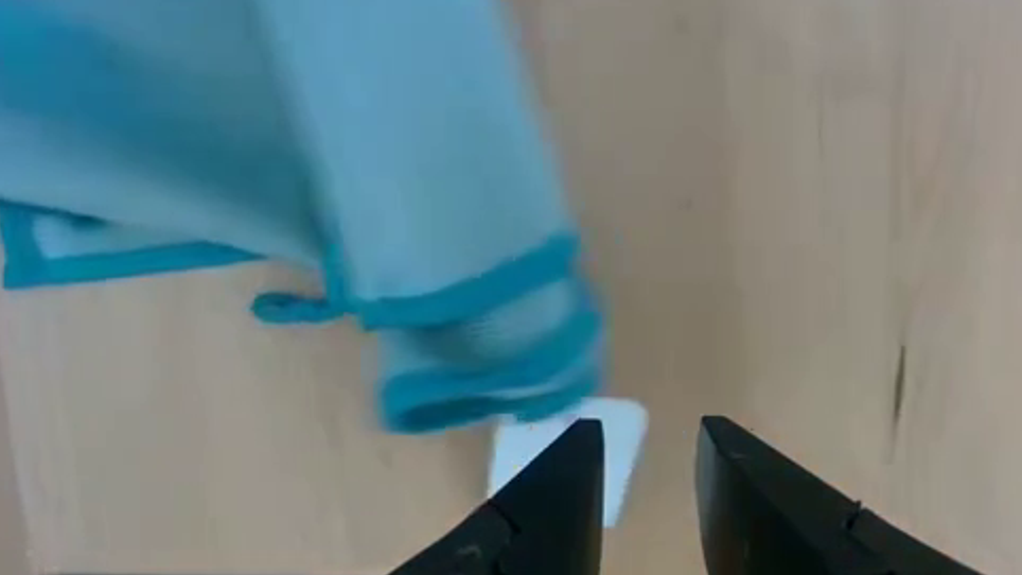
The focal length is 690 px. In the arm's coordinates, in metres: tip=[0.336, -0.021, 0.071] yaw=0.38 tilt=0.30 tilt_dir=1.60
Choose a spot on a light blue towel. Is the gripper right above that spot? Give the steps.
Light blue towel: pixel (210, 100)
Where the gripper would land: (600, 387)
Offset right in the image ≈ -0.092 m
Offset up in the image ≈ 0.068 m
Image right, in the arm's axes = (cos(yaw), sin(yaw)) = (cos(0.38), sin(0.38)) = (0.929, 0.371)
Image up, in the arm's axes = (-sin(yaw), cos(yaw)) = (-0.371, 0.929)
Move = offset right · image right + offset up · image up = -0.092 · (0.929, 0.371) + 0.068 · (-0.371, 0.929) = (-0.111, 0.029) m
New position = tip + move = (0.336, -0.021) + (-0.111, 0.029) = (0.225, 0.008) m
Length of the move = √((-0.111)² + 0.029²) = 0.115 m
Lined up (within 0.02 m)? 0.115 ≥ 0.02, so no
